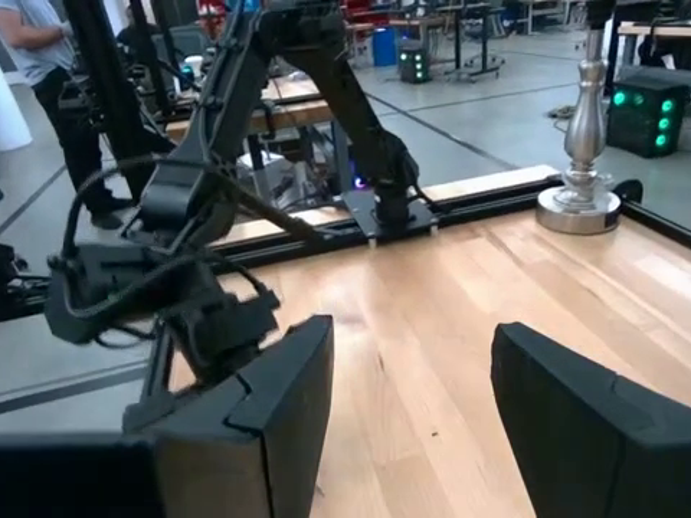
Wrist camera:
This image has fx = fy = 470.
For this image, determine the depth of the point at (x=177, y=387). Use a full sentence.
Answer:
The point at (x=177, y=387) appears at a camera distance of 53.8 cm.
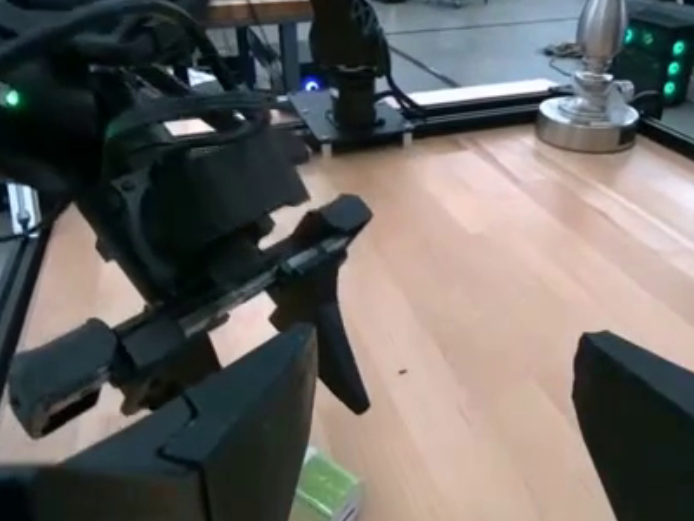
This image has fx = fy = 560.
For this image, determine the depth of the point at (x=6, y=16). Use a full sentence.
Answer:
The point at (x=6, y=16) appears at a camera distance of 21.4 cm.
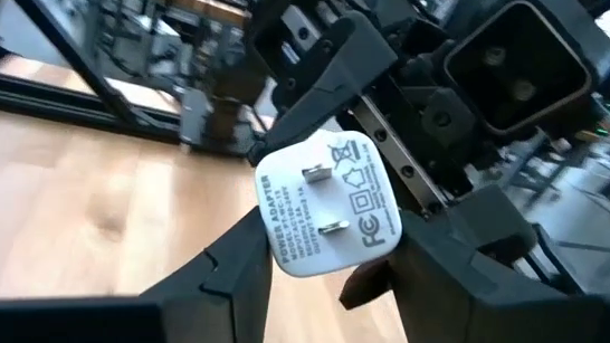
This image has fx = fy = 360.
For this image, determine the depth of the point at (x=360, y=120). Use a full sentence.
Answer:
The point at (x=360, y=120) appears at a camera distance of 16.4 cm.
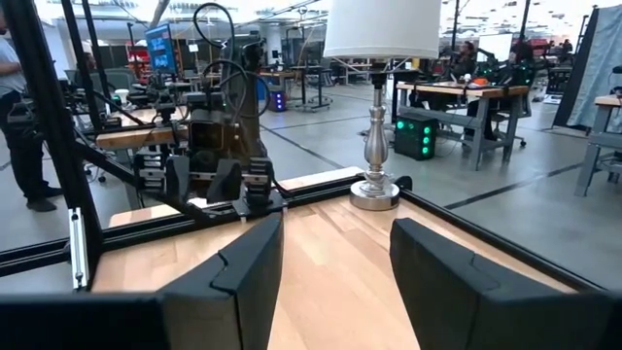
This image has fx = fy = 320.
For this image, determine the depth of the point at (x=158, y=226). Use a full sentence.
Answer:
The point at (x=158, y=226) appears at a camera distance of 72.1 cm.
